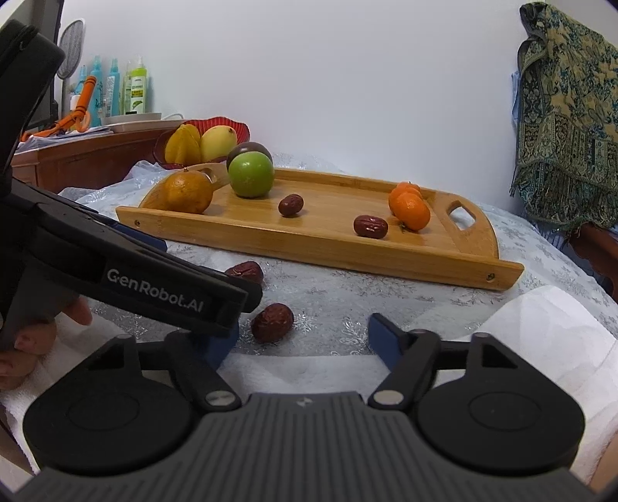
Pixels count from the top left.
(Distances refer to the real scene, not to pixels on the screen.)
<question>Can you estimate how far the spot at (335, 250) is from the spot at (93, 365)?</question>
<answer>The distance is about 18.1 cm.</answer>
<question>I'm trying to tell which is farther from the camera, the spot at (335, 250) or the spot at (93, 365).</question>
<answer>The spot at (335, 250) is deeper.</answer>
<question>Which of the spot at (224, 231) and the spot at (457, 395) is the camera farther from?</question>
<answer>The spot at (224, 231) is further.</answer>
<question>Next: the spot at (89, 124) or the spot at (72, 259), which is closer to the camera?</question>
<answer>The spot at (72, 259), it seems.</answer>
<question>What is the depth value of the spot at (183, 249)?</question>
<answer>Estimated at 24.0 cm.</answer>
